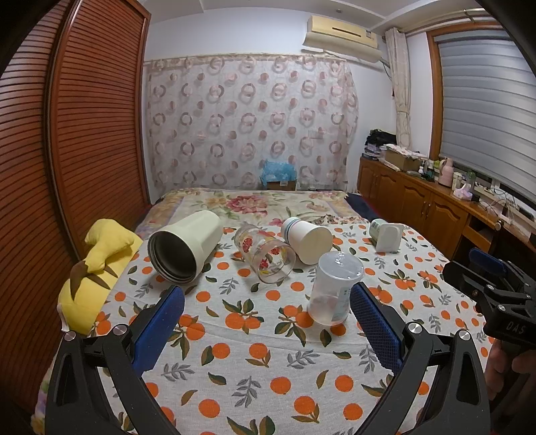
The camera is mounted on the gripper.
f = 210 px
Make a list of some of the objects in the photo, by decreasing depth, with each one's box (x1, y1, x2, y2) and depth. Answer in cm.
1. blue plastic bag: [260, 161, 296, 186], 210.5 cm
2. wooden cabinet: [357, 165, 375, 198], 209.0 cm
3. cardboard box: [267, 181, 296, 191], 203.0 cm
4. patterned curtain: [146, 54, 358, 194], 186.5 cm
5. wooden cabinet: [376, 168, 401, 222], 174.1 cm
6. cardboard box: [385, 149, 421, 172], 147.3 cm
7. clear glass cup: [234, 224, 296, 284], 35.9 cm
8. white paper cup: [148, 210, 223, 284], 33.2 cm
9. white paper cup: [282, 217, 333, 265], 32.9 cm
10. clear plastic container: [308, 251, 364, 326], 21.3 cm

